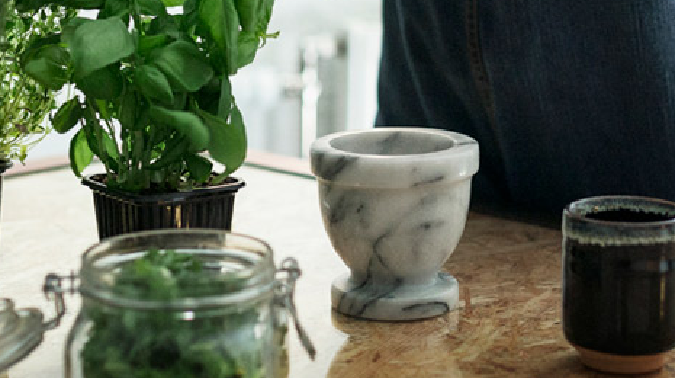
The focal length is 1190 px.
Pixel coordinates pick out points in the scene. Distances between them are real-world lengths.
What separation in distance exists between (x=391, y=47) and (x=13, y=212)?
513 mm

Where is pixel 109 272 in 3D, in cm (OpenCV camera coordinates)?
(-13, 5, 69)

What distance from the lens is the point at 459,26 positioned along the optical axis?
135 centimetres

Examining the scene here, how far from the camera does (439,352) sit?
2.84ft

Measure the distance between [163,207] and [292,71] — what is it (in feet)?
5.37

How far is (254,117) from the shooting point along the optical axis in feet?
8.16

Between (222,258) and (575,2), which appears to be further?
(575,2)

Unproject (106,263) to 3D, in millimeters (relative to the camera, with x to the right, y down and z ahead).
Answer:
(-138, 44, 712)

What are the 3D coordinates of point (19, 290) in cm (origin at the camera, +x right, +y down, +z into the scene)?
(-27, 8, 101)

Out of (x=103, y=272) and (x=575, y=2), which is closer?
(x=103, y=272)

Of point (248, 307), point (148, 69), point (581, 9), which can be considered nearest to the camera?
point (248, 307)

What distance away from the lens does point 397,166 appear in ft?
2.89

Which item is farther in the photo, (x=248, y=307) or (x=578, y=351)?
(x=578, y=351)

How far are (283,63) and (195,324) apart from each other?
1.87 m

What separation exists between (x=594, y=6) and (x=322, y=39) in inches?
52.6

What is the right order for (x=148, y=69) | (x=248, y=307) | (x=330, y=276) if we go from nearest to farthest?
(x=248, y=307), (x=148, y=69), (x=330, y=276)

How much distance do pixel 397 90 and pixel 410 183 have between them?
0.61 meters

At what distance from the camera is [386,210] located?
90 centimetres

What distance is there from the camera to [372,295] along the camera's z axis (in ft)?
3.05

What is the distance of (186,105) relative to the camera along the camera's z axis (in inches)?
34.7

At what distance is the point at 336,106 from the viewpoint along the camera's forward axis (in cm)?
263

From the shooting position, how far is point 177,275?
70 centimetres

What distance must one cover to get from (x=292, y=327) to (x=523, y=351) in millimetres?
177
